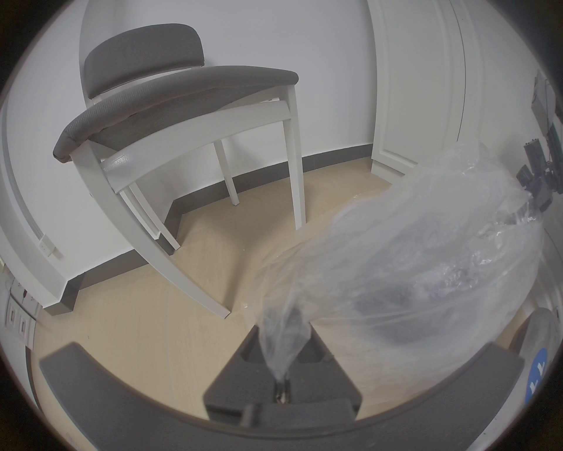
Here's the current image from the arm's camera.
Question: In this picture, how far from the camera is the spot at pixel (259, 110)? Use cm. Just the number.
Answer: 21.1

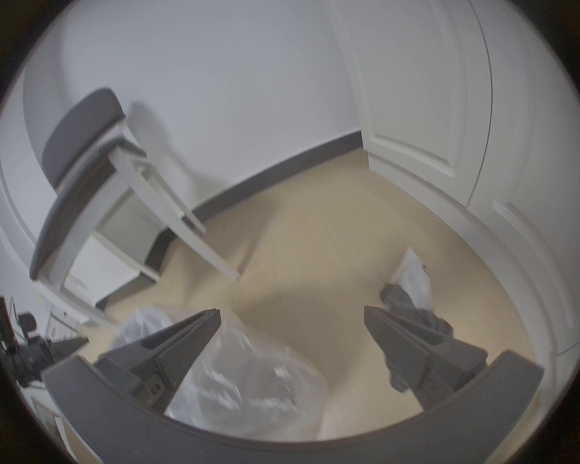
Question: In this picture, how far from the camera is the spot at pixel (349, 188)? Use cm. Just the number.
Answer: 52.2

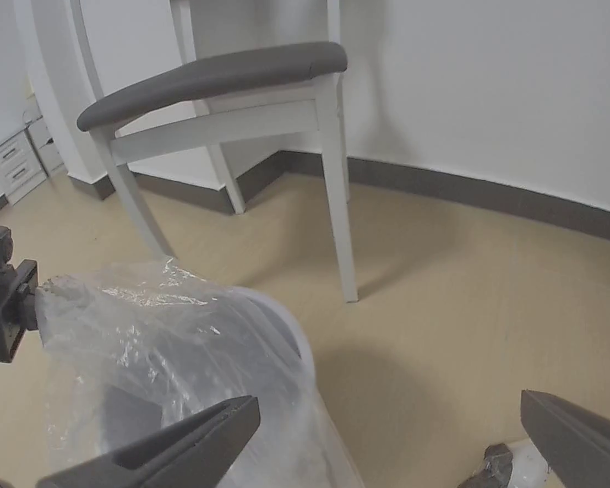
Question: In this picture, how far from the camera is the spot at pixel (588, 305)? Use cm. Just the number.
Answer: 40.0

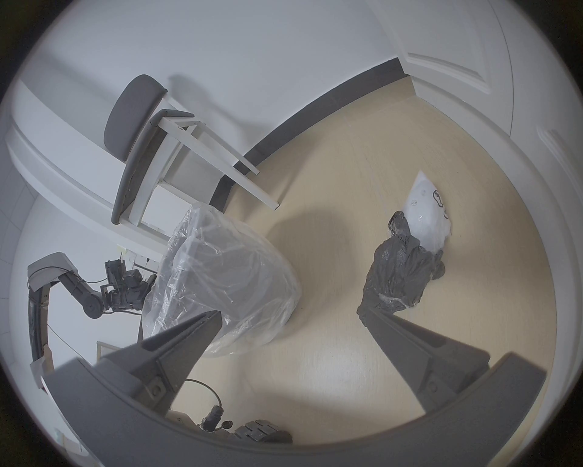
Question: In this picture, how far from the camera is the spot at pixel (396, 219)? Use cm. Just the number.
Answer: 20.4

